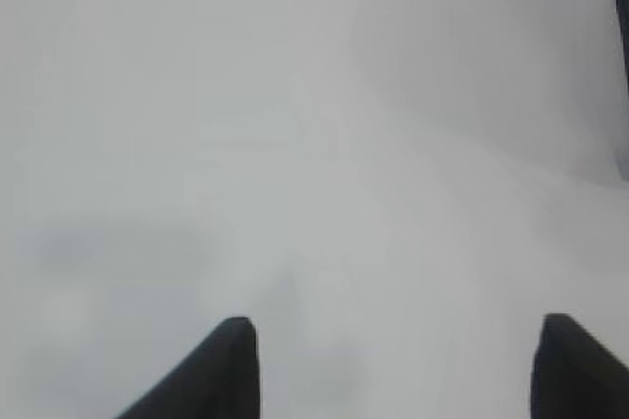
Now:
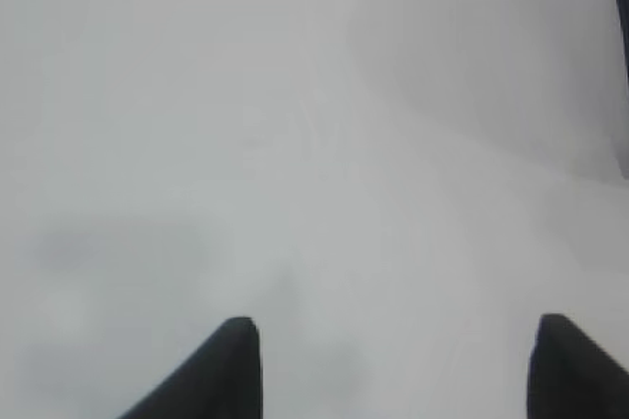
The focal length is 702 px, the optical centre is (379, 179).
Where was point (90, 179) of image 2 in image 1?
[89, 181]
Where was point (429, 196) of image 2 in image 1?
[428, 199]
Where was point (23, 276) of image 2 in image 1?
[21, 278]
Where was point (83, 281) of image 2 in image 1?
[82, 282]
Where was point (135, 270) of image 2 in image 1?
[133, 272]
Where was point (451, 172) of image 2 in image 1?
[450, 174]
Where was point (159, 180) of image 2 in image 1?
[158, 182]
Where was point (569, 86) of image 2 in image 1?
[568, 89]
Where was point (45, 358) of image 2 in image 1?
[43, 359]
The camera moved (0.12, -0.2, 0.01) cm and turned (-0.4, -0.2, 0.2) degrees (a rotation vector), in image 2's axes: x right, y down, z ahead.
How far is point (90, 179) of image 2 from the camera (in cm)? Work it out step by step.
Match in image 1: (89, 181)
Lens distortion: small
Corrected for the turn = (89, 181) rotated by (0.4, 0.2, -0.2) degrees = (92, 177)
Shift in x = 92 − 90 = 2 px, too small to triangulate
Estimated depth ≈ 48.9 cm
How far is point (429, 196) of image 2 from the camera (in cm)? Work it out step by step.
Match in image 1: (428, 199)
Lens distortion: small
Corrected for the turn = (428, 199) rotated by (0.4, 0.2, -0.2) degrees = (431, 194)
Shift in x = 431 − 429 = 2 px, too small to triangulate
Estimated depth ≈ 45.9 cm
